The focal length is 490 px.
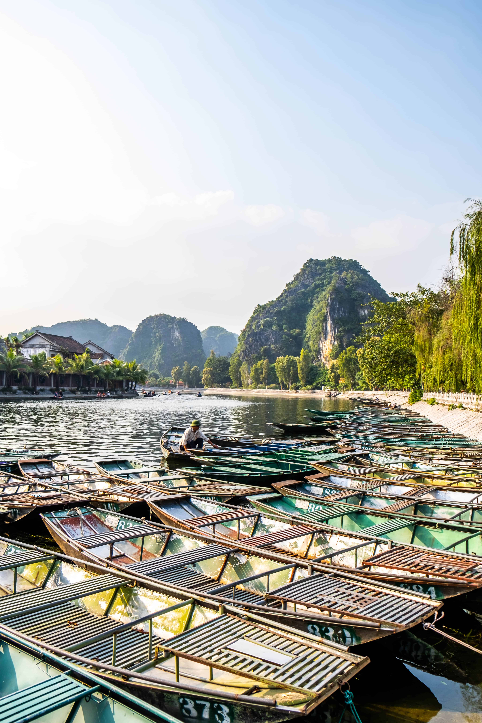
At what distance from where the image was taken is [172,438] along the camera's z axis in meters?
20.2

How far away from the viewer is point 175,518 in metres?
7.83

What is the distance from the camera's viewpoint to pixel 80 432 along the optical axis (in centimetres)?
2798

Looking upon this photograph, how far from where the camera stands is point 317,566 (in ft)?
17.9

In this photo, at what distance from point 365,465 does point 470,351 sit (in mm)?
6393

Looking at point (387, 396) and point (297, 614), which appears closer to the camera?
point (297, 614)

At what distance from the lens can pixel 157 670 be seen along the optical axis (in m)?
3.84

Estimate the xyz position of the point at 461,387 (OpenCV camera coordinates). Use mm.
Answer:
(12964, 1501, 28594)

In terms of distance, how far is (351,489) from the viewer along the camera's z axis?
988 centimetres

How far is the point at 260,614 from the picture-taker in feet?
15.1

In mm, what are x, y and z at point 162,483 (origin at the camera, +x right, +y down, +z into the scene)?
(-1833, 2829, 11289)

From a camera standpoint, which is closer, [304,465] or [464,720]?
[464,720]

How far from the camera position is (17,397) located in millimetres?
58188

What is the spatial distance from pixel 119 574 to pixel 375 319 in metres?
50.6

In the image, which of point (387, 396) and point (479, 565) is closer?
point (479, 565)

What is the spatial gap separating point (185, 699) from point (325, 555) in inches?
102

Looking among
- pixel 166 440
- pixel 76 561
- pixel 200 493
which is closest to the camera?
pixel 76 561

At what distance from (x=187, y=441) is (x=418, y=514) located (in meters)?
8.39

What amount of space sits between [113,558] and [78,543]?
1.84 feet

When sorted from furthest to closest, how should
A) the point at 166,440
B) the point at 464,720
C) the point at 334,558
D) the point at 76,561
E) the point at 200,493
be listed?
the point at 166,440, the point at 200,493, the point at 334,558, the point at 76,561, the point at 464,720

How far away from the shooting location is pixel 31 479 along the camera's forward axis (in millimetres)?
11031

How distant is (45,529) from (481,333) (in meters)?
13.9

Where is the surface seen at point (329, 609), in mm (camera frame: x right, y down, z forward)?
(799, 2245, 4398)
